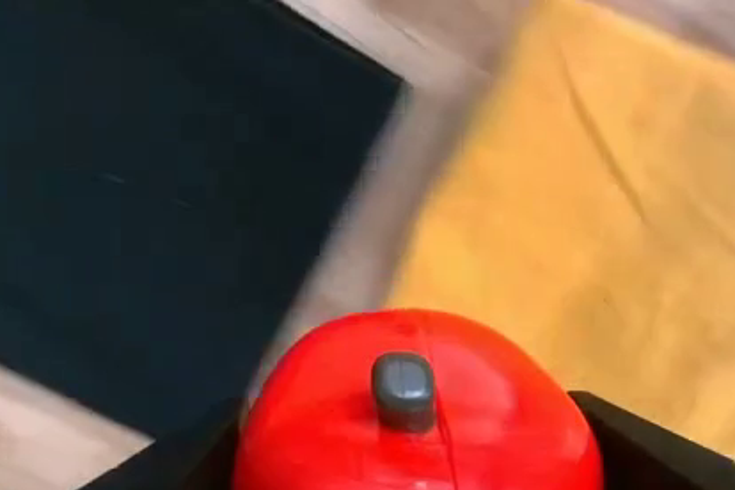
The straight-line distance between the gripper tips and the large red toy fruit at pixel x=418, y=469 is 33 mm.
